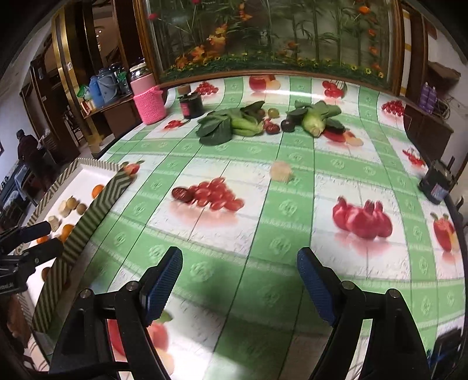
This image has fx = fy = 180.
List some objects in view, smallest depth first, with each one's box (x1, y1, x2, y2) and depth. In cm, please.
- dark red round fruit: [210, 200, 226, 211], 21.5 cm
- dark red round fruit: [197, 198, 209, 207], 22.1 cm
- dark red round fruit: [171, 187, 194, 202], 22.4 cm
- dark red round fruit: [208, 191, 224, 202], 22.5 cm
- orange fruit: [92, 184, 104, 199], 23.1 cm
- dark red round fruit: [194, 188, 211, 200], 23.2 cm
- dark red round fruit: [265, 124, 280, 134], 30.5 cm
- green round fruit: [267, 108, 280, 118], 35.3 cm
- pink woven basket: [133, 86, 166, 125], 39.7 cm
- blue plastic pitcher: [98, 68, 119, 104], 97.5 cm

